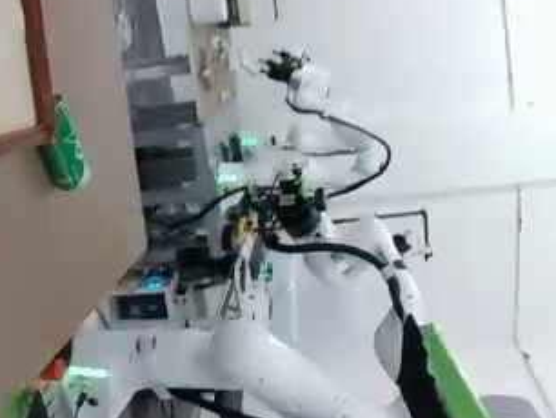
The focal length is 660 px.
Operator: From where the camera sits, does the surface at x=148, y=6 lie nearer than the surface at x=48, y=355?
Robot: no
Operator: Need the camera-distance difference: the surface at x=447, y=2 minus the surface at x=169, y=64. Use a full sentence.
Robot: Relative to the surface at x=169, y=64, the surface at x=447, y=2 is further back by 1.43 meters.
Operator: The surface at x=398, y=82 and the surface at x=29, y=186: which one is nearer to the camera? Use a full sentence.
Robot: In this photo, of the surface at x=398, y=82 and the surface at x=29, y=186, the one closer to the camera is the surface at x=29, y=186.
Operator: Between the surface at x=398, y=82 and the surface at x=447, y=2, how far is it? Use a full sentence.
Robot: The real-world distance between the surface at x=447, y=2 and the surface at x=398, y=82 is approximately 0.64 meters.
